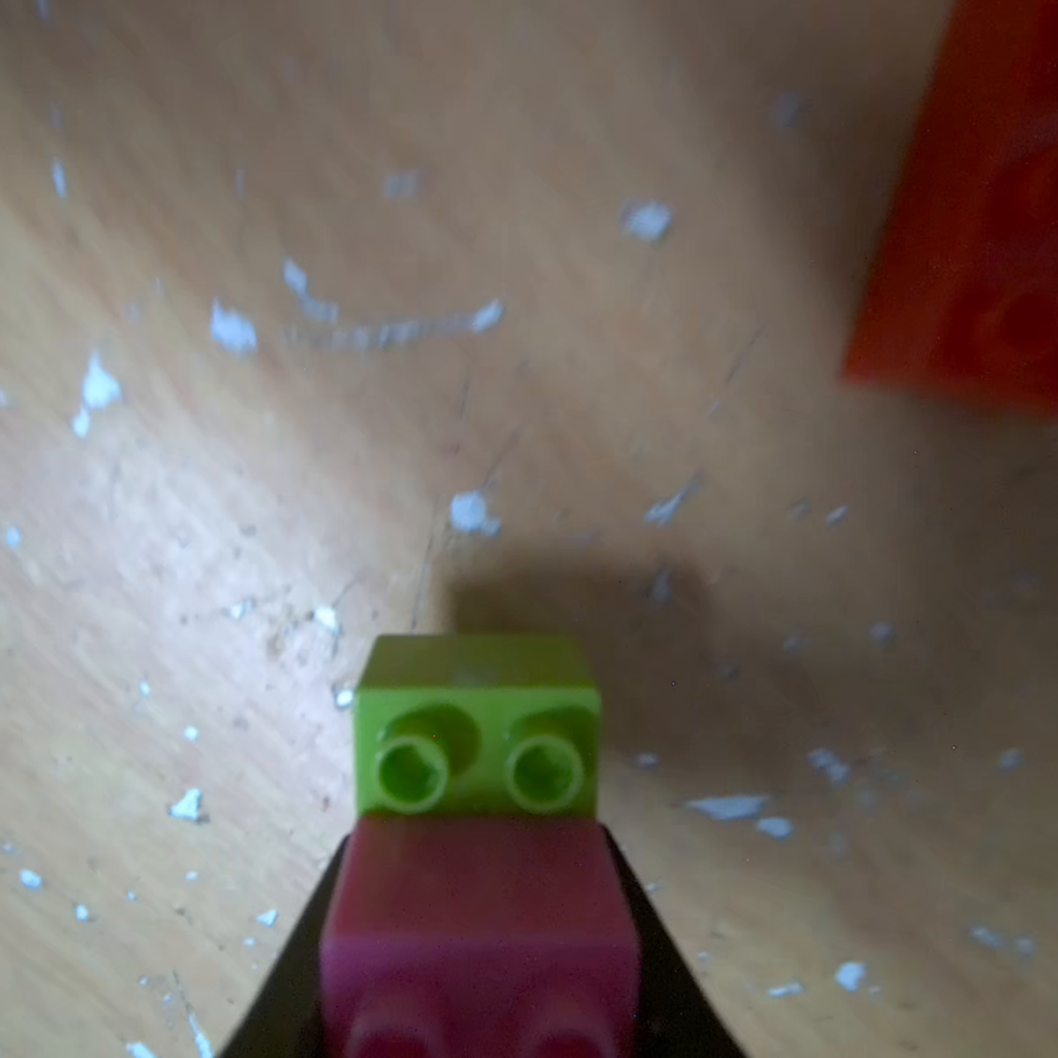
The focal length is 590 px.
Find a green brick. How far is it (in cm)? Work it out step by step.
Position in the image: (477, 711)
Opposite edges: (354, 723), (598, 726)
Size in pixels = √((598 - 354)² + (726 - 723)²) = 244 px
Physical size ≈ 3.2 cm
Depth = focal length · physical size / size in pixels = 590 · 3.2 / 244 = 7.7 cm
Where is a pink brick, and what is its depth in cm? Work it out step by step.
Position in the image: (477, 935)
Opposite edges: (322, 936), (637, 936)
Size in pixels = 637 - 322 = 315 px
Physical size ≈ 3.3 cm
Depth = focal length · physical size / size in pixels = 590 · 3.3 / 315 = 6.2 cm
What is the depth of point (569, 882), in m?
0.069
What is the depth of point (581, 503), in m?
0.104
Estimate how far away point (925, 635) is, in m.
0.107
